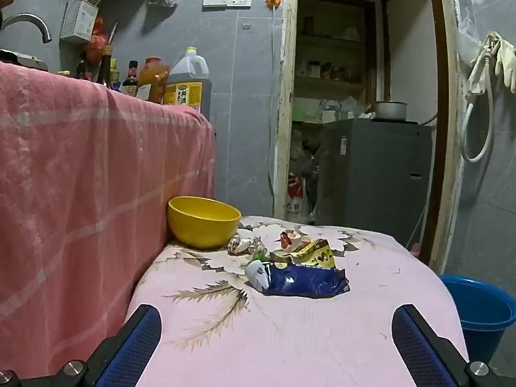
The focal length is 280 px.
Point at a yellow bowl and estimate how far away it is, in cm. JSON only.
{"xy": [204, 221], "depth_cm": 46.0}
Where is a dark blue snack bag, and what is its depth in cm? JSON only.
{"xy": [307, 281], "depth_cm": 35.6}
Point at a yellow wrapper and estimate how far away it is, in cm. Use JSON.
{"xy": [316, 257], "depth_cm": 42.7}
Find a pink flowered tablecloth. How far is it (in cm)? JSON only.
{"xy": [272, 378], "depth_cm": 22.6}
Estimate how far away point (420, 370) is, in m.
0.080
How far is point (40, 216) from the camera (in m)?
0.152
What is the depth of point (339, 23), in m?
1.912
